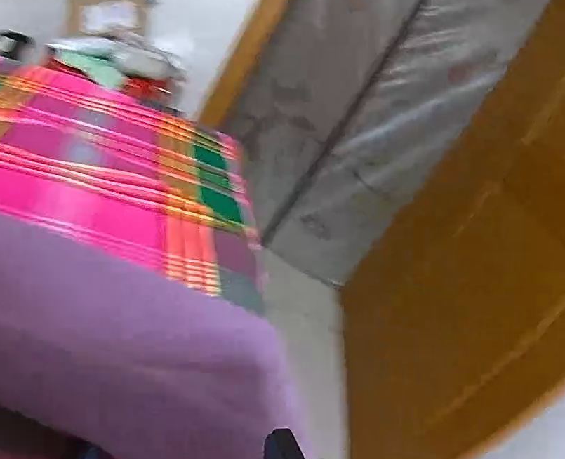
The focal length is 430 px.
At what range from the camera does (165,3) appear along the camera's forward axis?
1.047 m

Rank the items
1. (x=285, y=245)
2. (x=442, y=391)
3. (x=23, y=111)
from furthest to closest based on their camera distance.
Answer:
(x=285, y=245)
(x=442, y=391)
(x=23, y=111)

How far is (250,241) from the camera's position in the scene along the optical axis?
0.937 feet

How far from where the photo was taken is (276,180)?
1633mm

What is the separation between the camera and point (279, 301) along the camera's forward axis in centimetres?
154.5

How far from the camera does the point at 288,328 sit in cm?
144.5

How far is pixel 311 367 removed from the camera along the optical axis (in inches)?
53.12

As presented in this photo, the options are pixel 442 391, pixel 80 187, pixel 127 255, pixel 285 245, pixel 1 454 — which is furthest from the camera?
pixel 285 245

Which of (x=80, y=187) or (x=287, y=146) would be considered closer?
(x=80, y=187)

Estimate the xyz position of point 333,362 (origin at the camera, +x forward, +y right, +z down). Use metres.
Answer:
(1.438, 0.184, 0.449)

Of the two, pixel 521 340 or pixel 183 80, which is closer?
pixel 521 340

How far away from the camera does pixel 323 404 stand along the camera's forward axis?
1243 mm

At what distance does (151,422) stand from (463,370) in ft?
3.255

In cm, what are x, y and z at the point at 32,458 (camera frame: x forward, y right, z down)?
(10.0, -7.4, 6.8)

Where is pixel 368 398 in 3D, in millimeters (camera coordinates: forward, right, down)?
(1222, 276, 492)

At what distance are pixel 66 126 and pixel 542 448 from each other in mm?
1132

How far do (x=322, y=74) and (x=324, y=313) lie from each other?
0.890 meters

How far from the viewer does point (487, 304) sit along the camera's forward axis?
999 millimetres

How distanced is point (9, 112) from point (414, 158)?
153.5 cm

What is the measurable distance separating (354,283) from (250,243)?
1519mm

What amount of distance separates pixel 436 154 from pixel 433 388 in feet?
3.074

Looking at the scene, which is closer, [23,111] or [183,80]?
[23,111]

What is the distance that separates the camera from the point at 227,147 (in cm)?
41.0
